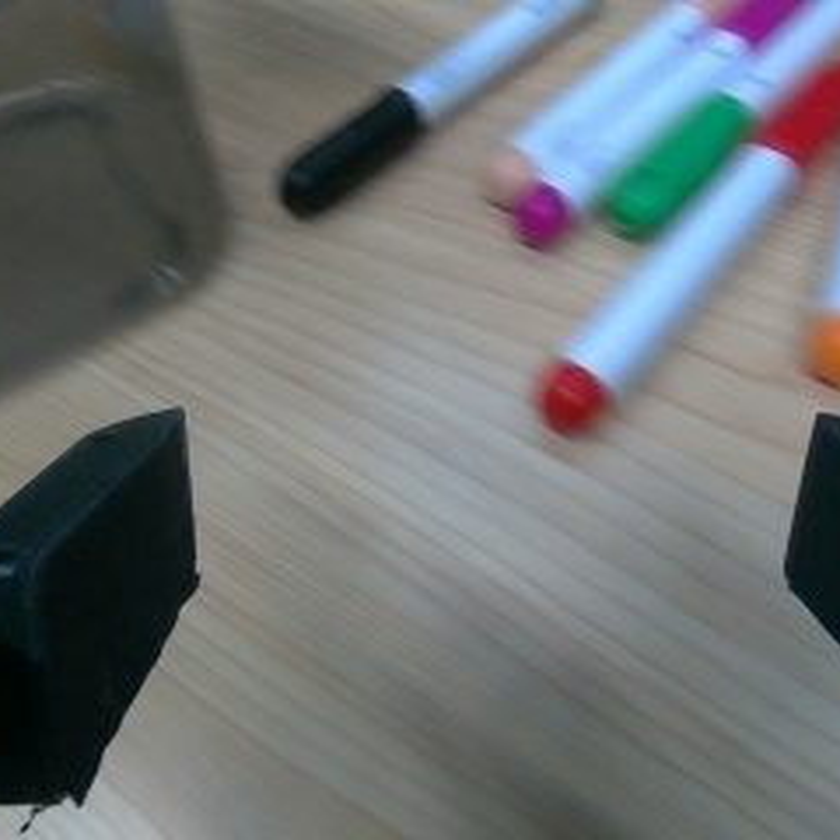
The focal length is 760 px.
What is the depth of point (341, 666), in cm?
14.0
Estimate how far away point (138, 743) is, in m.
0.137
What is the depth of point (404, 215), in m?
0.207
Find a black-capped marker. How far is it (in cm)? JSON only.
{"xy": [369, 131], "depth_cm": 20.8}
